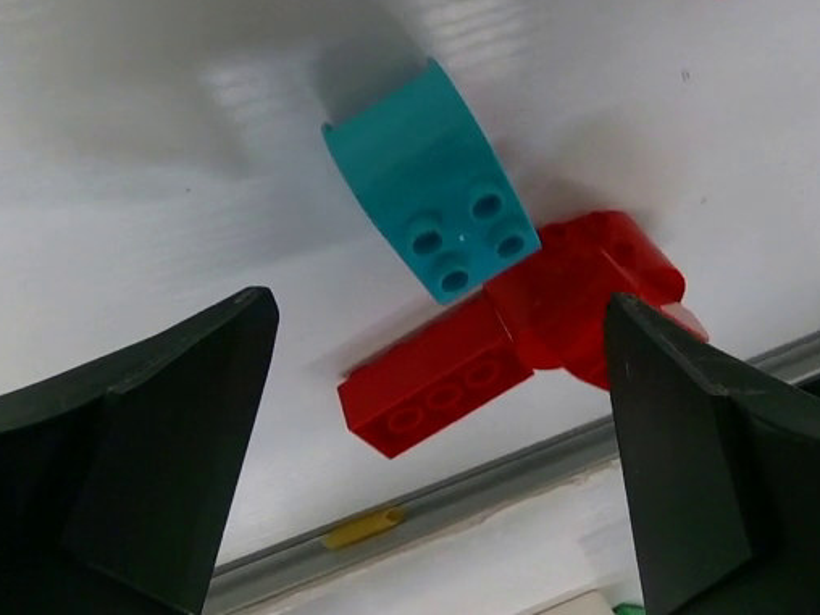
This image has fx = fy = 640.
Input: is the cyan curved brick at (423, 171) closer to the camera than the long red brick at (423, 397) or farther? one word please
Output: closer
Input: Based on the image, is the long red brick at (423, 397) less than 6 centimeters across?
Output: yes
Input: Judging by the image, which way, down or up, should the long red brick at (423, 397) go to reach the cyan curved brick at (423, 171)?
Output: up
